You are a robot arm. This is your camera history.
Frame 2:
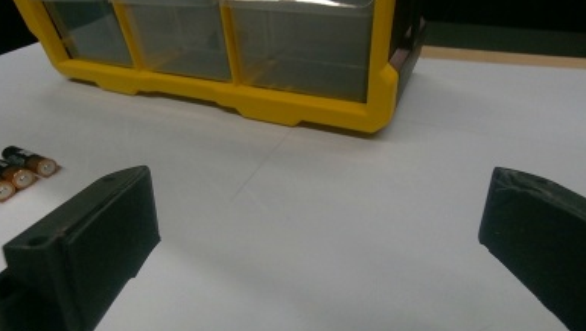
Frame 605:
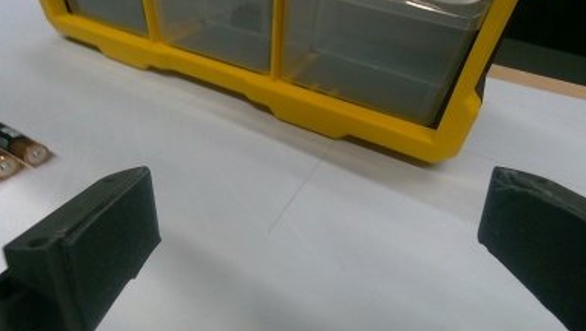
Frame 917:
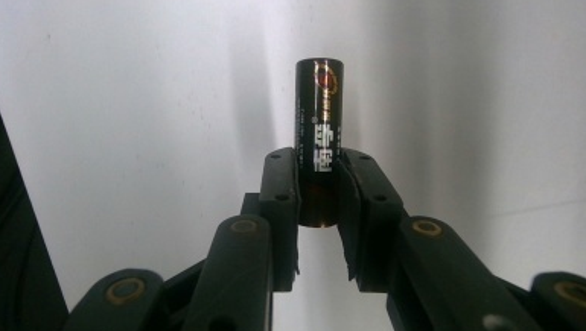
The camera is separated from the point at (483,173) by 0.158 metres.
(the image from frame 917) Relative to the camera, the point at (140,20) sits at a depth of 0.135 metres.
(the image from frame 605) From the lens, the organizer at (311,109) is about 0.234 metres away.
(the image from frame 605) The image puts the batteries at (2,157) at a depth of 0.184 metres.
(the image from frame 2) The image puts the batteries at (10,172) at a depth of 0.231 metres.
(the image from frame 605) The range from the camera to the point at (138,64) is 0.297 metres.
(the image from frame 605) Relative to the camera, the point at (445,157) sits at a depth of 0.206 metres.
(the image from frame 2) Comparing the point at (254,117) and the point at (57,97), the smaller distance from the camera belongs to the point at (254,117).
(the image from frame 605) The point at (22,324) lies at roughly 0.054 metres from the camera.
